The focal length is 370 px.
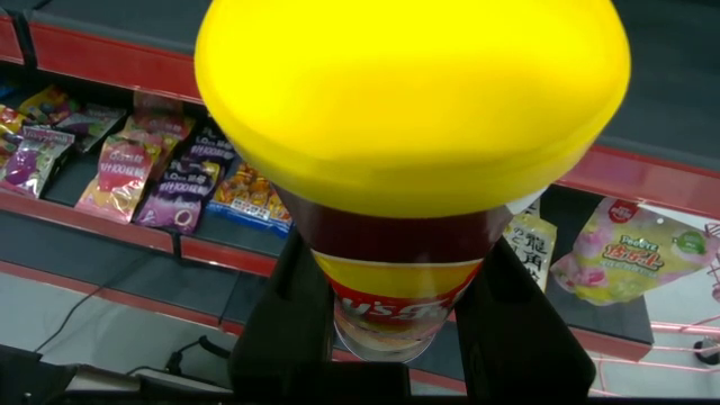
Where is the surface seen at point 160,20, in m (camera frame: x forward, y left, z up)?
(0.346, 0.181, 0.173)

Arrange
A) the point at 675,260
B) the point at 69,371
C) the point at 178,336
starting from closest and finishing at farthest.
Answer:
the point at 69,371 → the point at 675,260 → the point at 178,336

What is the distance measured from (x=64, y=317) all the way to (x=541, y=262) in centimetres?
125.0

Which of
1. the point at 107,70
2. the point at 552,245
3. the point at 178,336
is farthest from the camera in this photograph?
the point at 178,336

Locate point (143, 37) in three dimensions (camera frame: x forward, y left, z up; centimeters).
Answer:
(32.9, 18.7, 15.0)

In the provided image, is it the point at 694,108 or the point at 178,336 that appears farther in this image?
the point at 178,336

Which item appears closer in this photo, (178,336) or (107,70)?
(107,70)

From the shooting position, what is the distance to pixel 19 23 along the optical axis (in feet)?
1.115

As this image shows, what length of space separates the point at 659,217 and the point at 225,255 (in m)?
0.710

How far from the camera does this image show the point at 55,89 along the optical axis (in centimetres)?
83.0

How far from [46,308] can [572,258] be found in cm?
134.8

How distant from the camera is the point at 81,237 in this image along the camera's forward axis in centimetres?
105.3

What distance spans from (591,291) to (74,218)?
0.960 m

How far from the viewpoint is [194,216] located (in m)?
0.684

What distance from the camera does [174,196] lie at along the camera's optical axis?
702 millimetres

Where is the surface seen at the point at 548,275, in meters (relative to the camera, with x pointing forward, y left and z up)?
(0.689, -0.361, -0.129)

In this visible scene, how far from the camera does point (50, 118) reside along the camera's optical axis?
79.0 centimetres

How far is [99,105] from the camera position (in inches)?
32.77

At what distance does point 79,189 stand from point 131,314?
51.3cm

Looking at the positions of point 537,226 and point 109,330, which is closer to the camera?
point 537,226

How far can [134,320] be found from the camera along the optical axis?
107.3cm

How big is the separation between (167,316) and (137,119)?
1.900 ft

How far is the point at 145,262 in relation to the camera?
1039mm
